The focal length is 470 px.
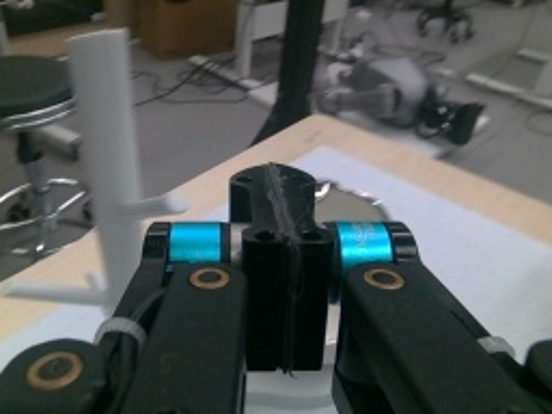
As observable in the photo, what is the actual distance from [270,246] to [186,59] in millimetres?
2583

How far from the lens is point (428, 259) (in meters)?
0.471

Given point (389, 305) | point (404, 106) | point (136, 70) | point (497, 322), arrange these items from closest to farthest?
point (389, 305) → point (497, 322) → point (404, 106) → point (136, 70)

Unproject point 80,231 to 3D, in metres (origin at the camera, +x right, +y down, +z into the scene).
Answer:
(-0.569, 0.072, 1.309)

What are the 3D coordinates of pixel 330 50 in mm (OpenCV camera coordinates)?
(291, -854, 2589)

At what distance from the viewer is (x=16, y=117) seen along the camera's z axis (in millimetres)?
872

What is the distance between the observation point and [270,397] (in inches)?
12.68

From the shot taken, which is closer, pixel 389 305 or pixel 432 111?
pixel 389 305

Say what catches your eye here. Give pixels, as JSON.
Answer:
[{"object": "white bowl", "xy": [346, 201]}]

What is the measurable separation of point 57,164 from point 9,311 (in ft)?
4.410

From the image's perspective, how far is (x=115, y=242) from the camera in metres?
0.189

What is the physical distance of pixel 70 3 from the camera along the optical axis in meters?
2.317

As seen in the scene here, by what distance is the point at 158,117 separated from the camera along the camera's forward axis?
1.956 metres

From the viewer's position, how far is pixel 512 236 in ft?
1.694

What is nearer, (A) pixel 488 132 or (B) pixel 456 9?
(A) pixel 488 132

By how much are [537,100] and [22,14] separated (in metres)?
2.577

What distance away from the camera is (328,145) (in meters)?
0.658

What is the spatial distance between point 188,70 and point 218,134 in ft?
2.212
